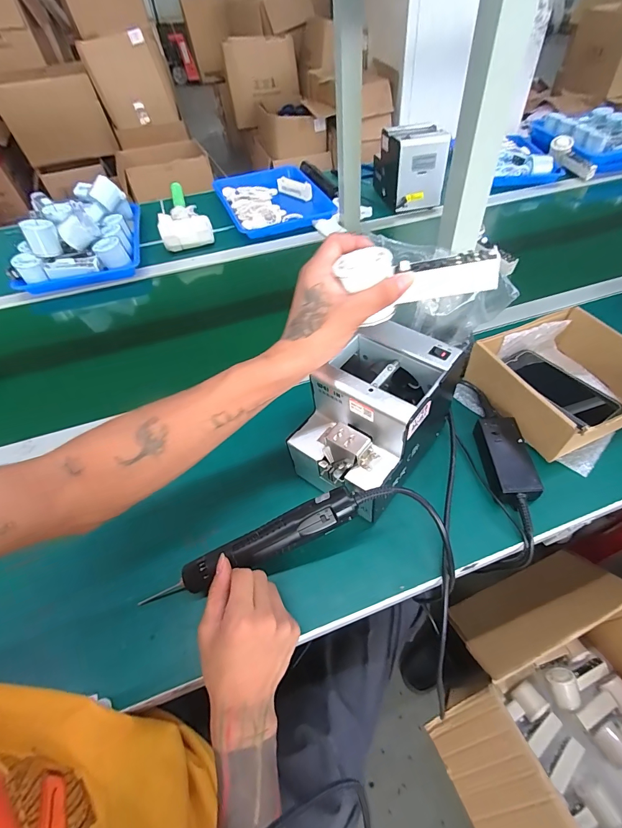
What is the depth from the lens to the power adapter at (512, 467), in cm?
46.0
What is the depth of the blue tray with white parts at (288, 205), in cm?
96.1
